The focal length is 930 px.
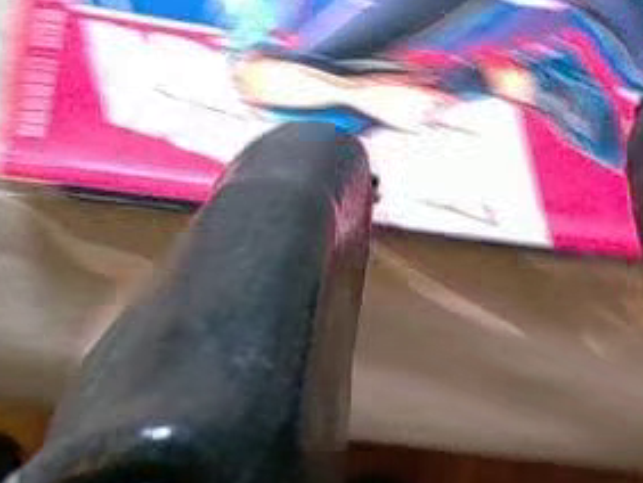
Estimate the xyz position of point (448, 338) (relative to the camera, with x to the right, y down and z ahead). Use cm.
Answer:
(3.9, 3.0, 27.8)

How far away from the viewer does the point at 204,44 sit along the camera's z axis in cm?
27.7

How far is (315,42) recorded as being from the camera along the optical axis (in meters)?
0.271

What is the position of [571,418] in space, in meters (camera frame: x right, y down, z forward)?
(0.079, 0.056, 0.279)

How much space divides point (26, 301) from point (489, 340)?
144 mm

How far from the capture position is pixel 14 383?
31.3cm

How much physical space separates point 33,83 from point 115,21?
0.096ft

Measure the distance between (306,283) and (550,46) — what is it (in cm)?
21.3

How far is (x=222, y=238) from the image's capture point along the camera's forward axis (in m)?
0.070

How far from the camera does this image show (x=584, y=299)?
10.44 inches

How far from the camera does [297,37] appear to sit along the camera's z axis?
0.272 m

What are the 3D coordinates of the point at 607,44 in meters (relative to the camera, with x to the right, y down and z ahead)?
(0.083, -0.057, 0.256)

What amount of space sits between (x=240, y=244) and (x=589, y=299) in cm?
21.5

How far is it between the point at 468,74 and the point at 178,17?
8.6 cm

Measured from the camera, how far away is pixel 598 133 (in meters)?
0.254

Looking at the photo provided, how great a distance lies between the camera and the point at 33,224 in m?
0.293

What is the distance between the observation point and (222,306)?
6.4cm

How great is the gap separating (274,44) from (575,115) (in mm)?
90
